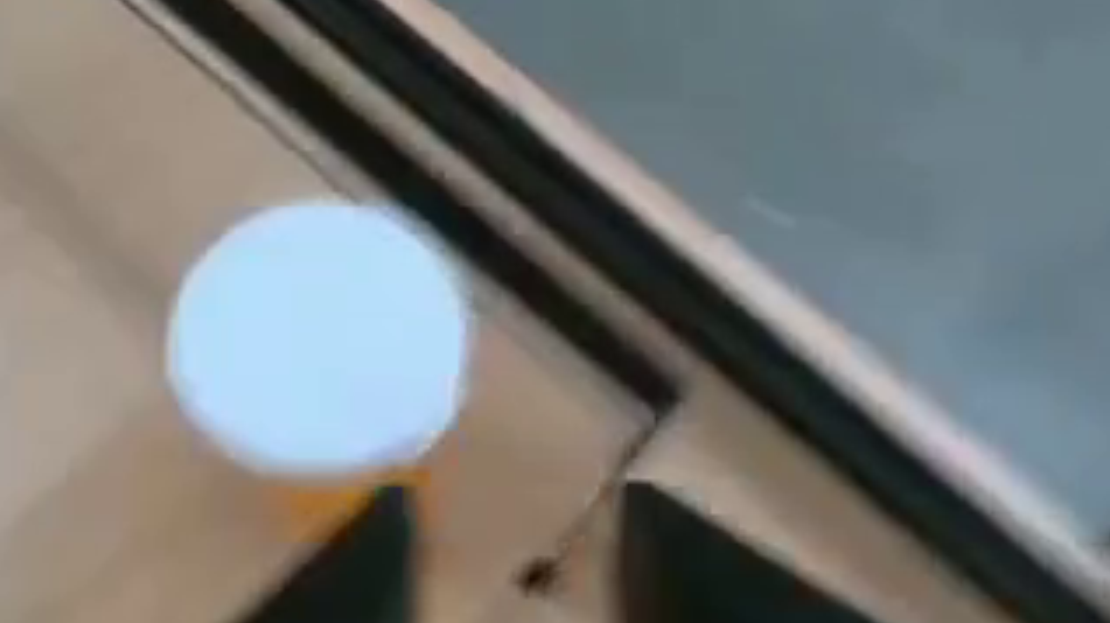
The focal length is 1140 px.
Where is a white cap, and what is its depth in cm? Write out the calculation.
Location: (320, 320)
Opposite edges: (169, 341), (467, 341)
Apparent span = 467 − 169 = 298 px
Actual span ≈ 4.5 cm
Depth = focal length × actual span / apparent span = 1140 × 4.5 / 298 = 17.2 cm
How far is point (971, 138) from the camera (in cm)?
147.8
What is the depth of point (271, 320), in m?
0.17
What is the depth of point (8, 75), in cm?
27.8
